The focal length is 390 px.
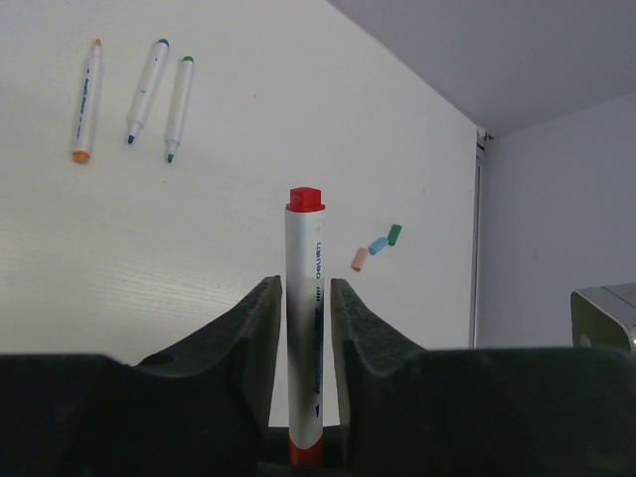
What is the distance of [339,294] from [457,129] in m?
0.663

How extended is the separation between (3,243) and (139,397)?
31.9 centimetres

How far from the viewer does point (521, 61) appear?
58.6 cm

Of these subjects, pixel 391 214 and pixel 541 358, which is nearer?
pixel 541 358

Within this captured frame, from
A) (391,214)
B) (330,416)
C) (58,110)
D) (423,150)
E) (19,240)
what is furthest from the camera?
(423,150)

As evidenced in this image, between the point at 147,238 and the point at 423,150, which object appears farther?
the point at 423,150

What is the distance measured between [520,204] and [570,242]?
0.380 ft

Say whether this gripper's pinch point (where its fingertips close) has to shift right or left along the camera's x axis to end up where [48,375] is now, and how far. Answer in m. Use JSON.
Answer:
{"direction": "left", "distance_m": 0.017}

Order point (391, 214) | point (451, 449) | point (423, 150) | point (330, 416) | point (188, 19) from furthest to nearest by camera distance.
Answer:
point (423, 150) > point (391, 214) > point (330, 416) > point (188, 19) > point (451, 449)

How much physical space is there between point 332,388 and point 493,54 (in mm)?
533

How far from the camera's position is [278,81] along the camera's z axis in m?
0.456

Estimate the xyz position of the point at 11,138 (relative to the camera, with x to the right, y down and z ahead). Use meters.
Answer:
(-0.234, -0.080, 0.291)

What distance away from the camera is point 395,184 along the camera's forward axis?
0.568m

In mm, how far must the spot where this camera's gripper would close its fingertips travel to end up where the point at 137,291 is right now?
240

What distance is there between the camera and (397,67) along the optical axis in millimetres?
608

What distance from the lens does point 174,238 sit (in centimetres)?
35.9

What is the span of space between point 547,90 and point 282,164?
0.487 m

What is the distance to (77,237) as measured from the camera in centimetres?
31.0

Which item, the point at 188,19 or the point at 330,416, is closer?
the point at 188,19

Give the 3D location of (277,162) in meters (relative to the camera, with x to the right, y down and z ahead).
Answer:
(-0.049, -0.093, 0.441)

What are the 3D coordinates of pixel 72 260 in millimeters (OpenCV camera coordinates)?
(-197, 13, 306)

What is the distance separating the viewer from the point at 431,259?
60.0 centimetres

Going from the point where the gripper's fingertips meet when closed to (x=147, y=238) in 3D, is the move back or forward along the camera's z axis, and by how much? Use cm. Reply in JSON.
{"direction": "forward", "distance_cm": 19.4}

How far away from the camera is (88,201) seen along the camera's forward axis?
318 mm

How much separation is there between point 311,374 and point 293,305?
0.085 ft

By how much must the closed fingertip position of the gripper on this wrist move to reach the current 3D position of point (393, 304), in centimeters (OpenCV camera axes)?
(10.5, 6.7, 38.4)

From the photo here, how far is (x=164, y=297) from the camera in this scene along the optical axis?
0.347m
